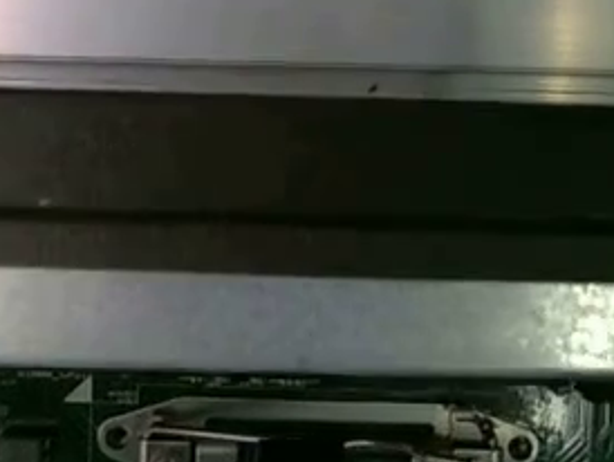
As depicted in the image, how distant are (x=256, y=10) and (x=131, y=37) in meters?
0.034

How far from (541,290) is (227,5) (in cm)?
18.5

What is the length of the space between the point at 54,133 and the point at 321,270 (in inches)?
0.78

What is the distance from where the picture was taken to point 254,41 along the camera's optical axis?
0.232m

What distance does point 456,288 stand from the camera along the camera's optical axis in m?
0.061

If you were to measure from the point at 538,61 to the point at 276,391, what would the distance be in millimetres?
109

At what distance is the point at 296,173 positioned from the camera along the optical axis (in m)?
0.059

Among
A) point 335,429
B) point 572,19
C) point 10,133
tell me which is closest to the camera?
point 10,133

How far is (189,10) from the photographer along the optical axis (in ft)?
0.754

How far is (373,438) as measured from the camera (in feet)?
0.705

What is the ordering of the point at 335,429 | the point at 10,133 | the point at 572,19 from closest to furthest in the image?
the point at 10,133
the point at 335,429
the point at 572,19

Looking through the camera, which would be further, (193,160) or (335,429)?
(335,429)

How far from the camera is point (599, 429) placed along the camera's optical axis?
22.2cm

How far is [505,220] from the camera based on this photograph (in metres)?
0.060

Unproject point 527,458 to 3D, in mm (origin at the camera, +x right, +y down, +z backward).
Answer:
(52, 53, -221)

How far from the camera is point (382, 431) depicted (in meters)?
0.215

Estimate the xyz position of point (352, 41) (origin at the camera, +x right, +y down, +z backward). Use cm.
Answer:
(1.2, -5.0, -23.2)

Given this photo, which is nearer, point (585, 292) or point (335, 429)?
point (585, 292)

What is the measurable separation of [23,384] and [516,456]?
11.8cm

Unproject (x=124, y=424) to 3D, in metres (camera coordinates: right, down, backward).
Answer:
(-0.043, 0.045, -0.212)

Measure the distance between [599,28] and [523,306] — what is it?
0.195 m

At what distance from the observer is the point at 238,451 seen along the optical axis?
0.210 meters

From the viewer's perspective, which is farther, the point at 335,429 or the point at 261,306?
the point at 335,429
